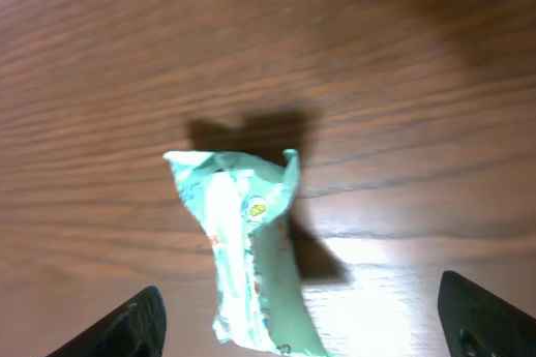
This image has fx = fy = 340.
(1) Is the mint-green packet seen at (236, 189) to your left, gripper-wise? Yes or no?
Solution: yes
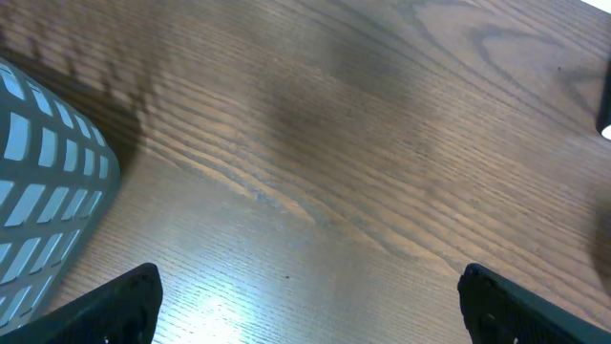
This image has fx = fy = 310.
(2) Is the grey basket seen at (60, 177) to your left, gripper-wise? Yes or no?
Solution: yes
